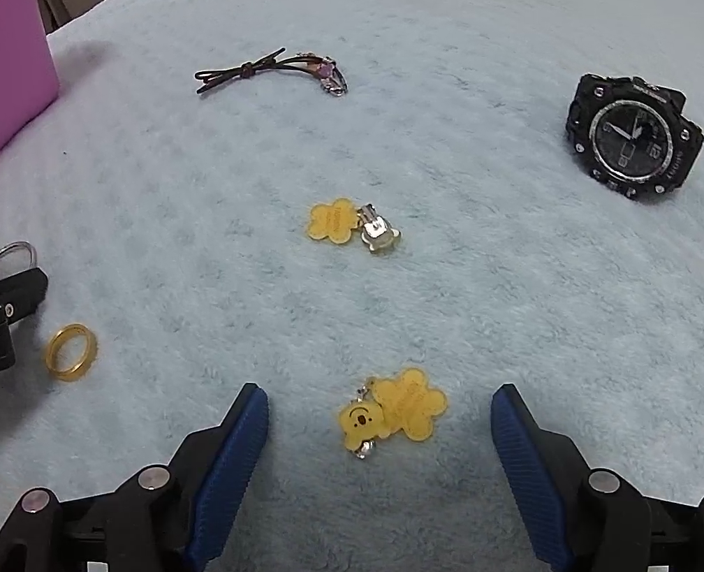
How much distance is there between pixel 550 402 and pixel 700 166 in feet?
0.590

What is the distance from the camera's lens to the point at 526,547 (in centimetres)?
8.5

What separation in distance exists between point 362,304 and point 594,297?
3.05 inches

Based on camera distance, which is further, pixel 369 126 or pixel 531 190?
pixel 369 126

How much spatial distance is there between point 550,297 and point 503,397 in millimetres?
45

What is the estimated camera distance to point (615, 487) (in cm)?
6.5

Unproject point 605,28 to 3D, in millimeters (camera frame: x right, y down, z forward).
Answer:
(231, -243, 294)

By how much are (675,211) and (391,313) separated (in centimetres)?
14.1

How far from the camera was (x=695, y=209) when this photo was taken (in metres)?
0.151

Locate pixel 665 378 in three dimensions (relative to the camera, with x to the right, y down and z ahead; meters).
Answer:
(0.098, 0.029, 0.107)

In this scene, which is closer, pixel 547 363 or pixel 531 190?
pixel 547 363

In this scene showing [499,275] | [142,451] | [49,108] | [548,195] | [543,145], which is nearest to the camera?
[142,451]

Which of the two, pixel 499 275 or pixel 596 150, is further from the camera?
pixel 596 150

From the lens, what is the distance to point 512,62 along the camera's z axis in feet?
0.766

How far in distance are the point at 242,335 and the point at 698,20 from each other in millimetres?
739

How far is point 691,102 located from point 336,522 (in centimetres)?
33.8

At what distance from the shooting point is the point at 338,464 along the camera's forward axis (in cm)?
10.3

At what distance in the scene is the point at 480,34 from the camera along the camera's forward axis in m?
0.263

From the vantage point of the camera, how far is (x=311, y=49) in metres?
0.254

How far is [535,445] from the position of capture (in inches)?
3.25

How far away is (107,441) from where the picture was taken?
108mm

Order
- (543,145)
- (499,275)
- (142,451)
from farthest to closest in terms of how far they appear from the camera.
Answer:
(543,145)
(499,275)
(142,451)

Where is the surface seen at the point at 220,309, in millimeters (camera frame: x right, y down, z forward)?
(-43, 7, 134)
